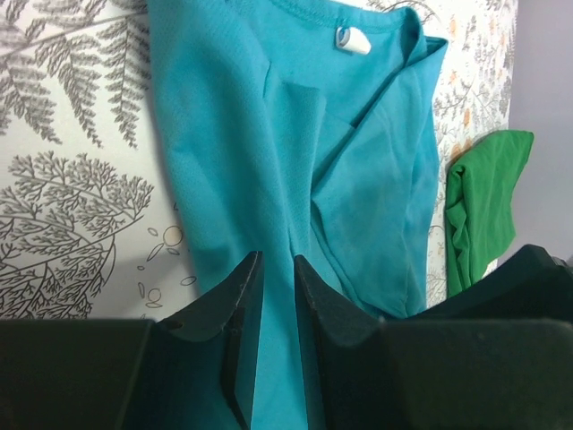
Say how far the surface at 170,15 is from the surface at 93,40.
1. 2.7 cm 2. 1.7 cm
1. 2.7 cm
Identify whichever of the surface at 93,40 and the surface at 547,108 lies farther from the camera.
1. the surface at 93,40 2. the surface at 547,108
2. the surface at 547,108
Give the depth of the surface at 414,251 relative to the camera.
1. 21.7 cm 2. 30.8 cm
2. 30.8 cm
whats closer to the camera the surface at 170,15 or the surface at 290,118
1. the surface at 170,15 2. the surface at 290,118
1. the surface at 170,15
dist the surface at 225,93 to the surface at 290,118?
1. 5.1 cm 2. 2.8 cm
1. 5.1 cm
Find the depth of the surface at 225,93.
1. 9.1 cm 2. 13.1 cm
2. 13.1 cm
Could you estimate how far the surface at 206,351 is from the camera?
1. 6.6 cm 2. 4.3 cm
2. 4.3 cm
